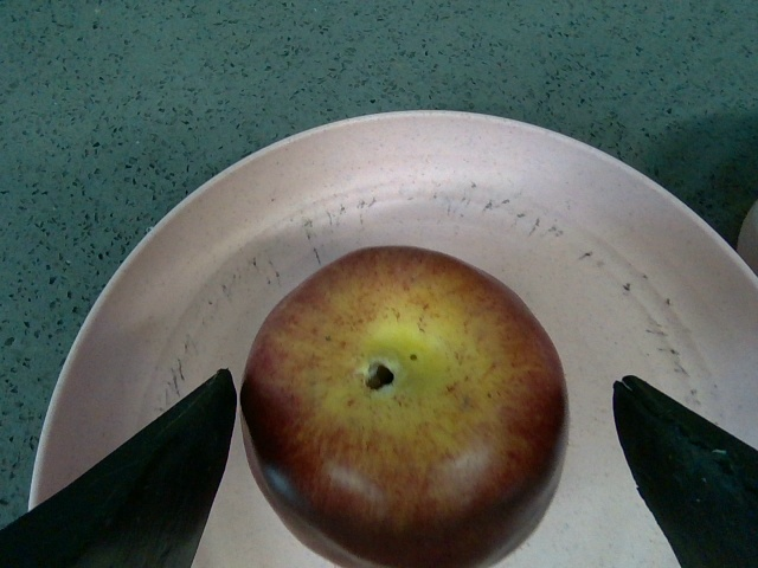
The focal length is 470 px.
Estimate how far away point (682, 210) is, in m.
0.153
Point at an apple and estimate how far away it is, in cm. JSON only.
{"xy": [403, 398], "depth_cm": 8.5}
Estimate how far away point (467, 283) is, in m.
0.097
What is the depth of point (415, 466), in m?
0.080
